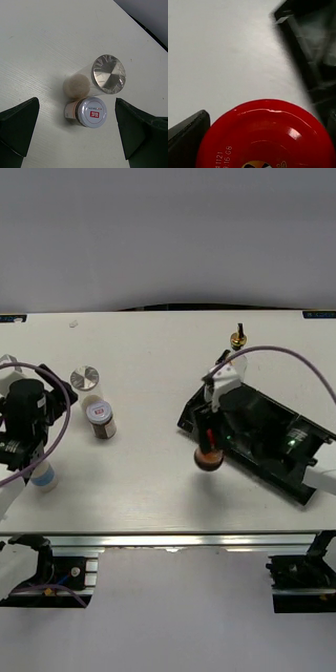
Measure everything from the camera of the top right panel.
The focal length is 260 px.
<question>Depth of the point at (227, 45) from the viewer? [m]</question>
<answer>approximately 0.351 m</answer>
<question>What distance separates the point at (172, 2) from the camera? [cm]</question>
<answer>approximately 36.7 cm</answer>
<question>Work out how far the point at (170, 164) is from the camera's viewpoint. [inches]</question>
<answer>approximately 3.7 in</answer>
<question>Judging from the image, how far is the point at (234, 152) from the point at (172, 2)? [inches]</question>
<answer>approximately 11.9 in</answer>
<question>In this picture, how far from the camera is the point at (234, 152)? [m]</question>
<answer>approximately 0.116 m</answer>
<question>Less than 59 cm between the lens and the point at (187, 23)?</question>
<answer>yes</answer>
